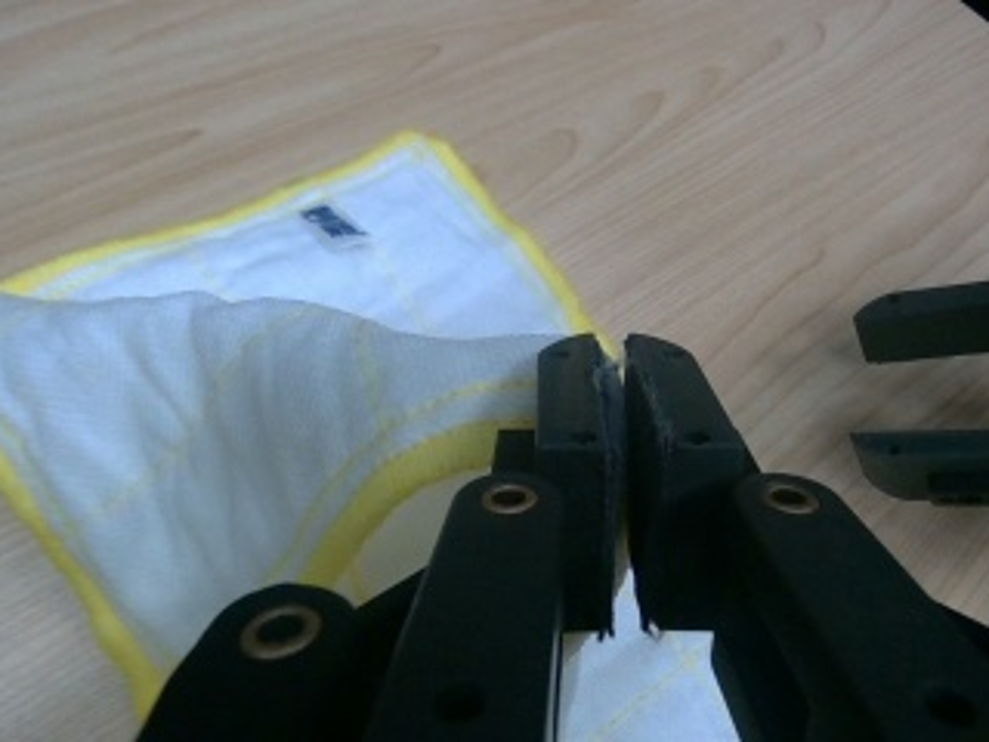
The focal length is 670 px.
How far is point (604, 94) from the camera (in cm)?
27.1
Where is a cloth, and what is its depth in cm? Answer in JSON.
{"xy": [202, 431], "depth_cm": 16.3}
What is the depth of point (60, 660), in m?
0.146
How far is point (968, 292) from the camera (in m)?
0.189
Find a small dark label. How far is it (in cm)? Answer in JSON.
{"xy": [332, 227], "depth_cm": 21.0}
